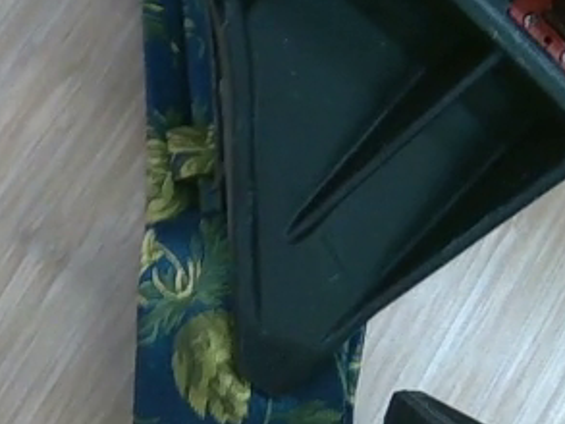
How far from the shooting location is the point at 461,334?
8.54 inches

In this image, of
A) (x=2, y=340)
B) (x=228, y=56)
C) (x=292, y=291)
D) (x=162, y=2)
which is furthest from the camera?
(x=162, y=2)

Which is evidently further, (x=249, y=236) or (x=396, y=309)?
(x=396, y=309)

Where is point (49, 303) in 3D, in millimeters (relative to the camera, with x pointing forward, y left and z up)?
(208, 66, -26)

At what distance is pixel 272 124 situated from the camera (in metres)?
0.136

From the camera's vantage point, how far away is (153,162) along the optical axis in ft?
0.706

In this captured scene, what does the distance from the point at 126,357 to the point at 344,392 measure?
0.071 m

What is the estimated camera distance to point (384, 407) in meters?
0.209

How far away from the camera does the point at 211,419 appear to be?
16.4 centimetres

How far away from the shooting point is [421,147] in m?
0.139

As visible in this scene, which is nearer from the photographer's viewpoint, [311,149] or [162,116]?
[311,149]

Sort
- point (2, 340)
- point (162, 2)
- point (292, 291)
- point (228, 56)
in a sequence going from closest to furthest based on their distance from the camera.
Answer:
point (228, 56) < point (292, 291) < point (2, 340) < point (162, 2)

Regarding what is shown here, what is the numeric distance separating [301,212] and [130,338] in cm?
8.7

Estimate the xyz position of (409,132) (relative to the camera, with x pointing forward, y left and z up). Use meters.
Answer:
(0.134, -0.021, 0.013)

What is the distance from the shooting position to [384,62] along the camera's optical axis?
135mm

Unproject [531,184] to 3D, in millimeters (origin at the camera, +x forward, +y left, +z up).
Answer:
(135, -41, 4)

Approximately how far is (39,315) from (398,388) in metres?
0.103

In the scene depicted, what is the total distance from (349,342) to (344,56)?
60 mm

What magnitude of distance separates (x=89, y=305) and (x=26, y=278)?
20 mm

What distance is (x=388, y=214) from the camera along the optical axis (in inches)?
5.66

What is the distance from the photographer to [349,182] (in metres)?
0.139

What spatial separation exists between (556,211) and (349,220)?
10.9 cm
